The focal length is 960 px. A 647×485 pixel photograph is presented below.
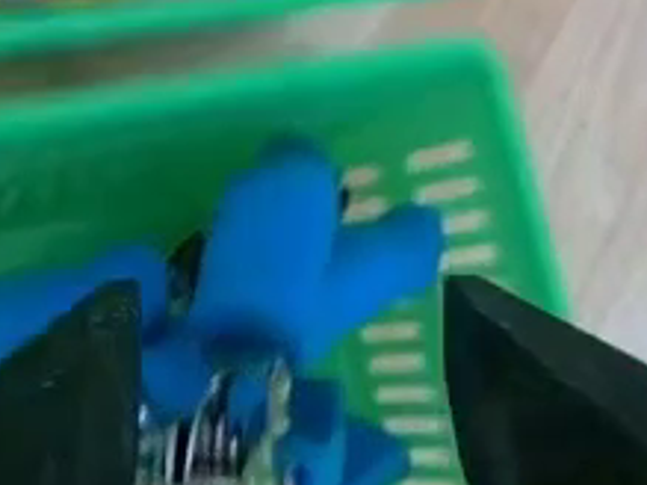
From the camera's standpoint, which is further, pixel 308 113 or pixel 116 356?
pixel 308 113

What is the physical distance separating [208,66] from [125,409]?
14.2 centimetres

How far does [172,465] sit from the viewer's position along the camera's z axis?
0.444 ft

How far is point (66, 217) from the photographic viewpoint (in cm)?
19.5

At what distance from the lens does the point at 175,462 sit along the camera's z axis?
0.446ft

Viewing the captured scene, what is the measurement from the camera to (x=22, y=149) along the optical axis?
0.487 feet

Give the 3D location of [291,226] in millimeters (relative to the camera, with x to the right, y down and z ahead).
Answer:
(-6, -3, 162)

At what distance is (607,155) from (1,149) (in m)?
0.201

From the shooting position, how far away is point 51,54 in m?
0.199

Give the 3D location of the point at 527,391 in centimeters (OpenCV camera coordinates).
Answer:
(1.7, 1.3, 8.8)

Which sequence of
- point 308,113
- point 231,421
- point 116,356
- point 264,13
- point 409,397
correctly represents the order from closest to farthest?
point 116,356 < point 231,421 < point 264,13 < point 308,113 < point 409,397

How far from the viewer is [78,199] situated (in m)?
0.195

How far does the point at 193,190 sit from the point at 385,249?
0.053 meters

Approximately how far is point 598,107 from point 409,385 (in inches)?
4.98

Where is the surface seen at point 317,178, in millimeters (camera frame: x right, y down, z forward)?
(-2, -12, 172)

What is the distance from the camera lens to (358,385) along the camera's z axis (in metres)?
0.219

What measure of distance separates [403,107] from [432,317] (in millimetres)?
44

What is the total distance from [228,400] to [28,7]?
8.2 centimetres

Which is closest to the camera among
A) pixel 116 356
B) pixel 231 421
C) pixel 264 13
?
pixel 116 356

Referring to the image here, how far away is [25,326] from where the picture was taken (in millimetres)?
147

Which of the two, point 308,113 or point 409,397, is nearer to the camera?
point 308,113

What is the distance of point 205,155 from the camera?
191 mm
